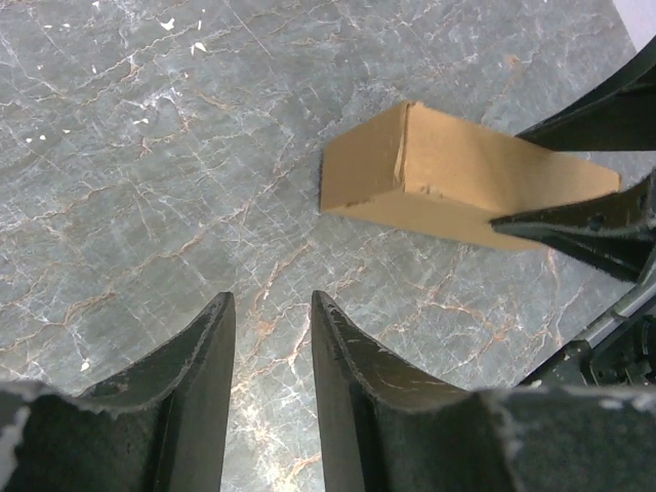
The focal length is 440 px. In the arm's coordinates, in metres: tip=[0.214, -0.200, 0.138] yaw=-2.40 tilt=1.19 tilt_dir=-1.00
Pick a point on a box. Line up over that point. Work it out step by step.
Box: pixel (425, 173)
Spot straight below the gripper: (191, 333)
Gap right in the image: about 0.101 m
Gap up in the image: about 0.078 m
Image right, in the arm's axes = (cos(yaw), sin(yaw)) = (cos(-2.40), sin(-2.40)) = (-0.737, -0.675)
Image up, in the arm's axes = (-sin(yaw), cos(yaw)) = (0.675, -0.737)
Move = gap right * image right + gap up * image up = 0.101 * (-0.737, -0.675) + 0.078 * (0.675, -0.737) = (-0.022, -0.126) m
Goal = tip + move = (0.214, -0.200) + (-0.022, -0.126) = (0.192, -0.326) m
Distance to move = sqrt((-0.022)^2 + (-0.126)^2) = 0.128 m
Lined up already (within 0.02 m)? 0.128 >= 0.02, so no
